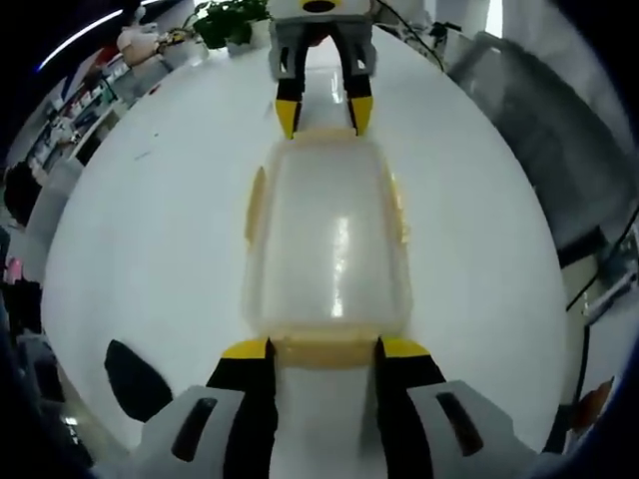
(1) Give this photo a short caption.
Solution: Robot grippers at a tabletop container
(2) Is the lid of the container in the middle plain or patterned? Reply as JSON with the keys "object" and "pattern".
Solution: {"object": "container lid", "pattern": "plain"}
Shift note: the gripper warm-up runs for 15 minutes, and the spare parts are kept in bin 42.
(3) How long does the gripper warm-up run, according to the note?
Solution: The gripper warm-up runs for 15 minutes.
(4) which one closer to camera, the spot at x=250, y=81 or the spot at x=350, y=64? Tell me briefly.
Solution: The spot at x=350, y=64, by the look of it.
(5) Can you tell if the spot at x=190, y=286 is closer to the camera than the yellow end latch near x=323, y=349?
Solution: no
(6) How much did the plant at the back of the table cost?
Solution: Can't tell from a photo.
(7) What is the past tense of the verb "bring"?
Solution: Brought
